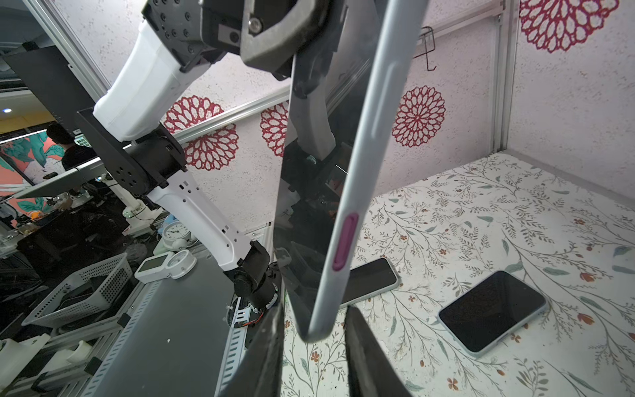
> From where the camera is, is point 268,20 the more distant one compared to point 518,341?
no
